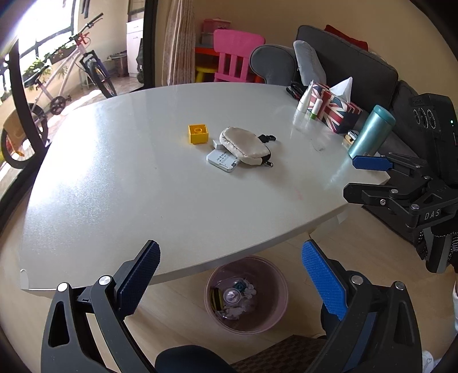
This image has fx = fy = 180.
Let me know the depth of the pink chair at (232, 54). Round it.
94 cm
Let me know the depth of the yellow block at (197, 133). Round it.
29 cm
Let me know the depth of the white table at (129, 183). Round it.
23 cm
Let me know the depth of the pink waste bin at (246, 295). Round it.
53 cm
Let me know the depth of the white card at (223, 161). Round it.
27 cm
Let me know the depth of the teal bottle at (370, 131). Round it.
29 cm
